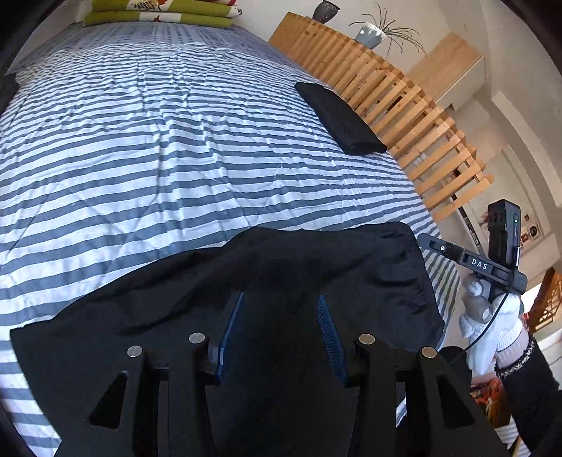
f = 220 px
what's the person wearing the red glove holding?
the glove is white, not red; it's holding a black gripper device
Give the depth of the black garment at pixel column 281, row 267 relative to the camera. Use cm.
17.6 centimetres.
Between point column 318, row 117 and point column 119, row 252, how far is it, in cm?
47.2 centimetres.
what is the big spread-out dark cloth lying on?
the striped bed sheet
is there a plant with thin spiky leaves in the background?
yes, there is
How much distance separates the camera from the striped bed at pixel column 176, row 141, in cm?
20.9 centimetres.
